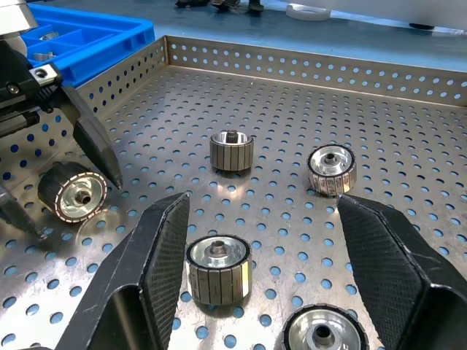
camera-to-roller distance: 15.5cm.
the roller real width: 3.5cm.
